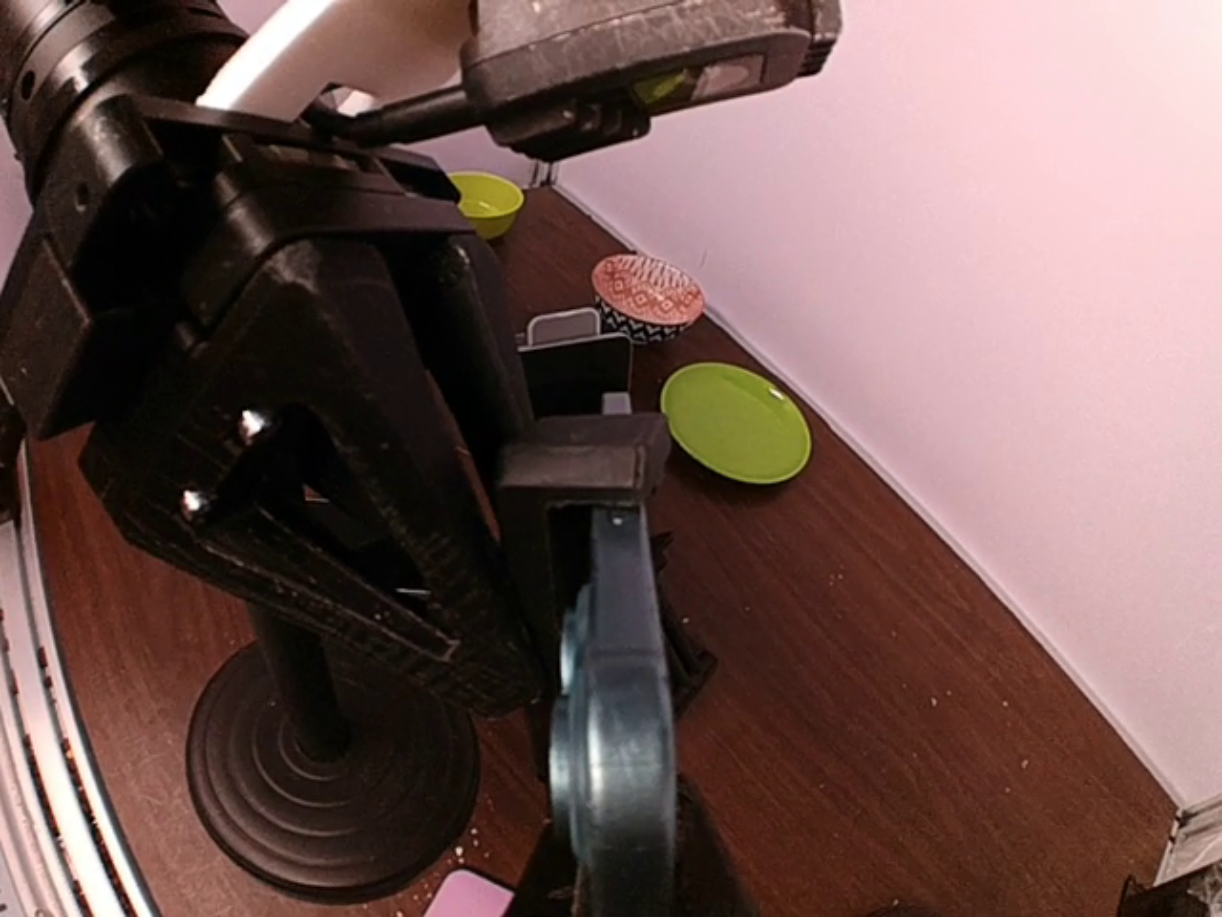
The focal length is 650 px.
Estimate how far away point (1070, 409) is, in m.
0.475
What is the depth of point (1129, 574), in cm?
46.4
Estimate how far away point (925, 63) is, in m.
0.462
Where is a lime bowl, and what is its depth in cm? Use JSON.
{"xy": [489, 201], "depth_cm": 73.1}
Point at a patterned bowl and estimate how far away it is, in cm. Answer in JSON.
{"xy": [652, 281], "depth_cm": 68.6}
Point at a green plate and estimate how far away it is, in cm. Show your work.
Location: (732, 419)
Endpoints: (665, 387), (808, 459)
Size in pixels = sqrt((808 - 665)^2 + (459 - 387)^2) = 160 px
Real size: about 15.1 cm
Depth = focal length * real size / size in pixels = 650 * 15.1 / 160 = 61.3 cm
